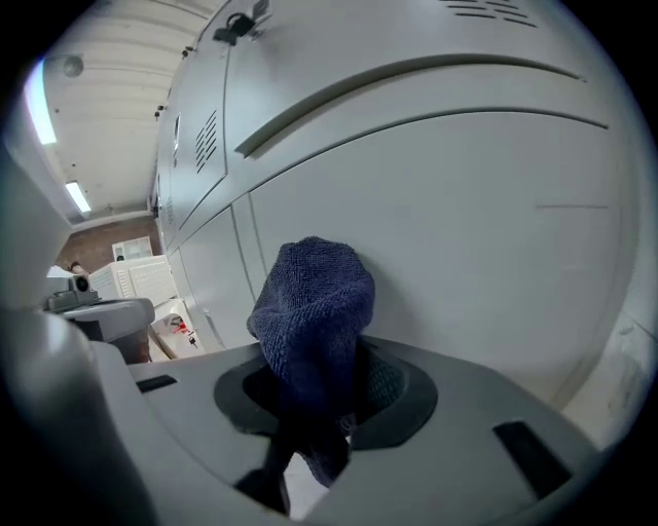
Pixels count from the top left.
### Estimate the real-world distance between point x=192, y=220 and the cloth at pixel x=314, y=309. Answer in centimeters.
25.2 centimeters.

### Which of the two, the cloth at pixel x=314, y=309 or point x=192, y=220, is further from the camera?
Point x=192, y=220.

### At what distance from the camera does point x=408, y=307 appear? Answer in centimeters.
7.6 centimeters.

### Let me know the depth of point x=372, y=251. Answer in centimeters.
7.8 centimeters.

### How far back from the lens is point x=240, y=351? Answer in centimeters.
7.0 centimeters.

